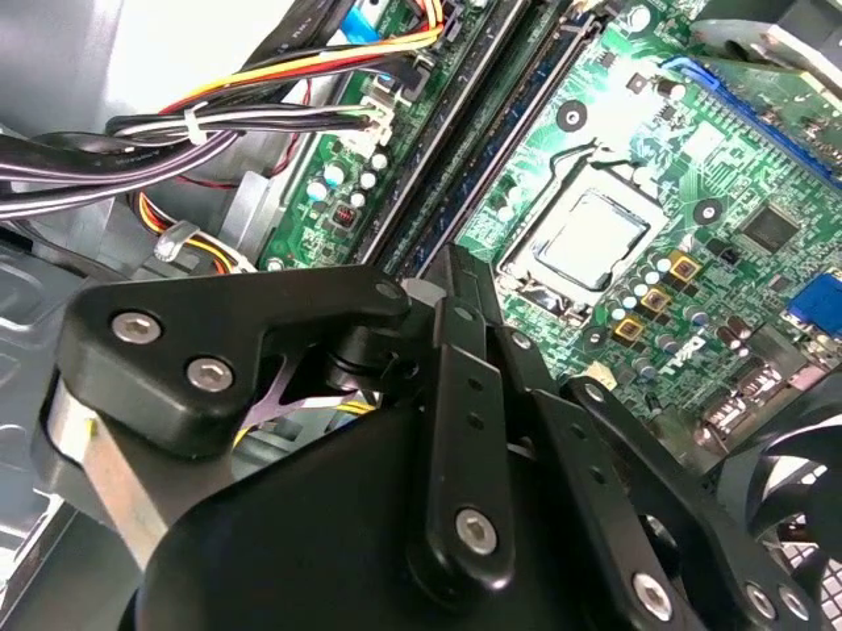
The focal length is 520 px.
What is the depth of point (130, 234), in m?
0.201
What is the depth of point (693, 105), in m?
0.200
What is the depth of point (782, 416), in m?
0.215
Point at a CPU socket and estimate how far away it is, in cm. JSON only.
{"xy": [597, 224], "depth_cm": 22.0}
